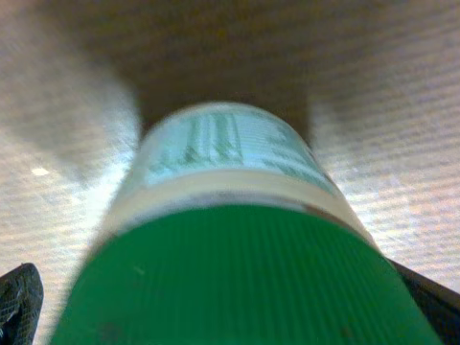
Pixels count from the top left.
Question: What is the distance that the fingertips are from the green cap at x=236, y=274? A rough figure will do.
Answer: Close to 5 centimeters.

